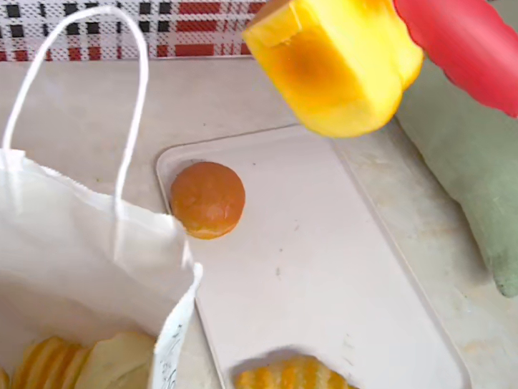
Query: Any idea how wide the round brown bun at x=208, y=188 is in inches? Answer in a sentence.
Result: The round brown bun at x=208, y=188 is approximately 4 inches in width.
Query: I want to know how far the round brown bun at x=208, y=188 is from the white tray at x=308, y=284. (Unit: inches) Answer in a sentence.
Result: Between the round brown bun at x=208, y=188 and the white tray at x=308, y=284, the distance is 6 inches.
